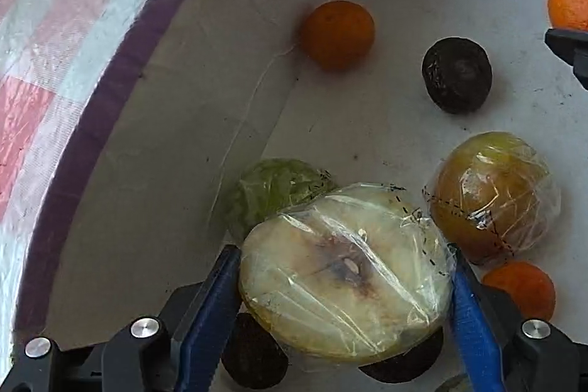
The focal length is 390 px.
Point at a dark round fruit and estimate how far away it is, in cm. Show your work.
Location: (458, 74)
Edges: (446, 38), (469, 113)
Apparent span = sqrt((469 - 446)^2 + (113 - 38)^2) = 78 px
Real span: about 4.1 cm
Depth = focal length * real span / apparent span = 390 * 4.1 / 78 = 20.5 cm
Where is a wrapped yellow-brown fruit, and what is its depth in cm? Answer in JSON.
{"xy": [492, 196], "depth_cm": 15.8}
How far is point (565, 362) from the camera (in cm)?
6.1
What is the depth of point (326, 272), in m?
0.107
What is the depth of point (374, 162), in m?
0.204
